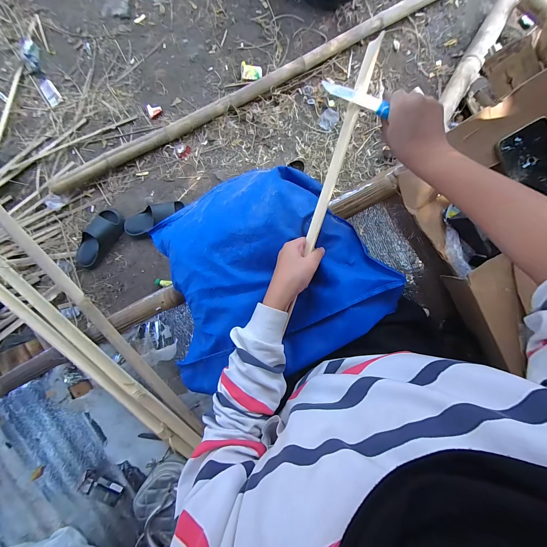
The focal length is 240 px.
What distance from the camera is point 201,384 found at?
442 millimetres

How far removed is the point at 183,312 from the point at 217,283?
18.1 cm

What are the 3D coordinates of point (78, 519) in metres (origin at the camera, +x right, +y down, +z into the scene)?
(-0.522, 0.659, 0.648)

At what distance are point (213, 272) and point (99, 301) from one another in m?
0.988

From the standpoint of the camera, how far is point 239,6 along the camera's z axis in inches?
41.99

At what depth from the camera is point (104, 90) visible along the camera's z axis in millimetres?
1120

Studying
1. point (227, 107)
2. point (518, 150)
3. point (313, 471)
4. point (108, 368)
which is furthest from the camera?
point (227, 107)

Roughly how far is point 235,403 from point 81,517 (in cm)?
74.9

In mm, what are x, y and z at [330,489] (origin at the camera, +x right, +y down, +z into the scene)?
(47, 178, 200)

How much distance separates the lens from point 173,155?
3.581ft

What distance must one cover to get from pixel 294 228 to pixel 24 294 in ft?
2.059

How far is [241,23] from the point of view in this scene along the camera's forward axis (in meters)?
1.071

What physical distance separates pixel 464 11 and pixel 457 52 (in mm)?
154

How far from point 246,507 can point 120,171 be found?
130.0cm

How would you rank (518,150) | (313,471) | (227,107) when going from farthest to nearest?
(227,107), (518,150), (313,471)

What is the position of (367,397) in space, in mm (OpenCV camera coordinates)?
(105, 138, 269)

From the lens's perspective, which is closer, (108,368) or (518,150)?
(518,150)

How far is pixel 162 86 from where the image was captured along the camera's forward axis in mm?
1098

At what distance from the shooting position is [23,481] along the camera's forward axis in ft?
2.042

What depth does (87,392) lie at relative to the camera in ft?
1.936

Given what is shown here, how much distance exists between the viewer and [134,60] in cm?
110.8

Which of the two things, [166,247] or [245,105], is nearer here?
[166,247]

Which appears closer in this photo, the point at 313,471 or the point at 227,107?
the point at 313,471
